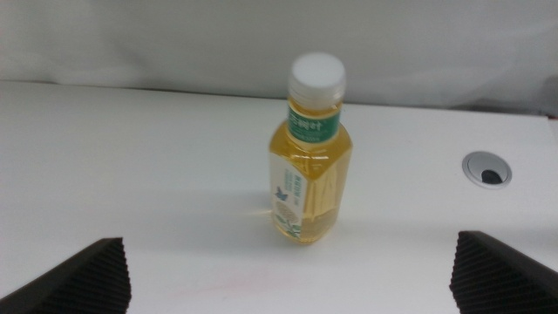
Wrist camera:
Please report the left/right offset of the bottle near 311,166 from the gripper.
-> Right 2.0cm.
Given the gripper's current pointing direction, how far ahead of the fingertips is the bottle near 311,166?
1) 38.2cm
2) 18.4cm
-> 2) 18.4cm
